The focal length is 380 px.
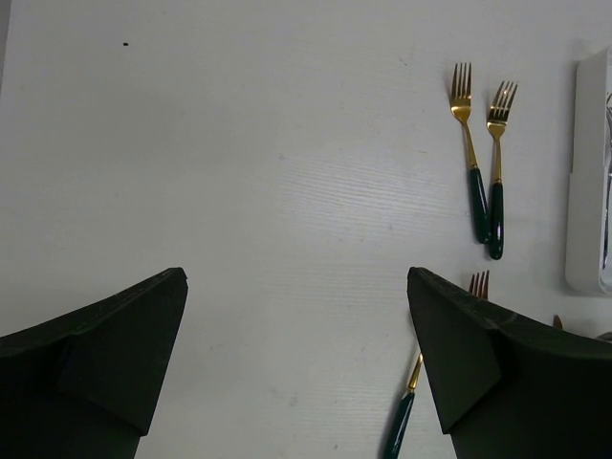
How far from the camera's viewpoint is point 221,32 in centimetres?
35.6

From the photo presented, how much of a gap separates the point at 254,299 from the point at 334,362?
10.2cm

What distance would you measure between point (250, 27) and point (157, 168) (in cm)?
16.4

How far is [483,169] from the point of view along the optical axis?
0.407 m

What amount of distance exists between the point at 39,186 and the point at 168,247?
0.397ft

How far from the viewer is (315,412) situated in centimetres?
36.7

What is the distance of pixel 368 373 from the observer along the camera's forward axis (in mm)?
378

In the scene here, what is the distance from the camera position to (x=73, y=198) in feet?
1.079

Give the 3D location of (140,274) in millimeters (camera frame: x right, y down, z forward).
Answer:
(-153, 36, 339)

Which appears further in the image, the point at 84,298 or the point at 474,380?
the point at 84,298

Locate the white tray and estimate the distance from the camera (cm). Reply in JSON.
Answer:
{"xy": [585, 172], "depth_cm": 41.0}

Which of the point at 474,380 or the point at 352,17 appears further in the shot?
the point at 352,17

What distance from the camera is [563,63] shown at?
0.429 meters

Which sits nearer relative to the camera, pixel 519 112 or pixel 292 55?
pixel 292 55

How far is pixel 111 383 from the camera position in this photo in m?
0.096

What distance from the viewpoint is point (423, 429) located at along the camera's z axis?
0.389m

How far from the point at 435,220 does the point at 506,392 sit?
33.6 cm

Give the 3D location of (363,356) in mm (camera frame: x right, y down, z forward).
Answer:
(56, 123, 378)
